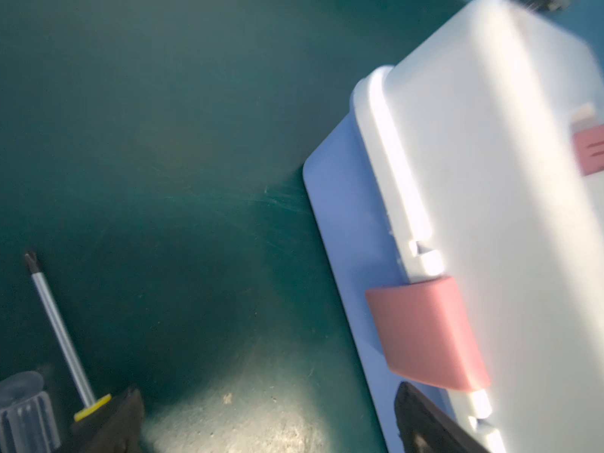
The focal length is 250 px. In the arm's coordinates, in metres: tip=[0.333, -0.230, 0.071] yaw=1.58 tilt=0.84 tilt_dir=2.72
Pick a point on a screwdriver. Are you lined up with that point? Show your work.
Screwdriver: pixel (59, 333)
Going straight down, the gripper lands at: (222, 363)
Error right in the image ≈ -0.078 m
Error up in the image ≈ 0.018 m
Image right, in the arm's axes = (cos(yaw), sin(yaw)) = (cos(1.58), sin(1.58)) = (-0.009, 1.000)
Image up, in the arm's axes = (-sin(yaw), cos(yaw)) = (-1.000, -0.009)
Move = error right × image right + error up × image up = -0.078 × (-0.009, 1.000) + 0.018 × (-1.000, -0.009) = (-0.017, -0.078) m
Goal = tip + move = (0.333, -0.230) + (-0.017, -0.078) = (0.316, -0.308) m
Distance to move = √((-0.017)² + (-0.078)²) = 0.080 m
Lined up (within 0.02 m)? 0.080 ≥ 0.02, so no
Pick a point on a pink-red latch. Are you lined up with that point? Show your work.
Pink-red latch: pixel (424, 333)
Going straight down, the gripper lands at: (222, 363)
Error right in the image ≈ 0.069 m
Error up in the image ≈ 0.017 m
Image right, in the arm's axes = (cos(yaw), sin(yaw)) = (cos(1.58), sin(1.58)) = (-0.009, 1.000)
Image up, in the arm's axes = (-sin(yaw), cos(yaw)) = (-1.000, -0.009)
Move = error right × image right + error up × image up = 0.069 × (-0.009, 1.000) + 0.017 × (-1.000, -0.009) = (-0.018, 0.069) m
Goal = tip + move = (0.333, -0.230) + (-0.018, 0.069) = (0.315, -0.161) m
Distance to move = √((-0.018)² + 0.069²) = 0.071 m
Lined up (within 0.02 m)? 0.071 ≥ 0.02, so no
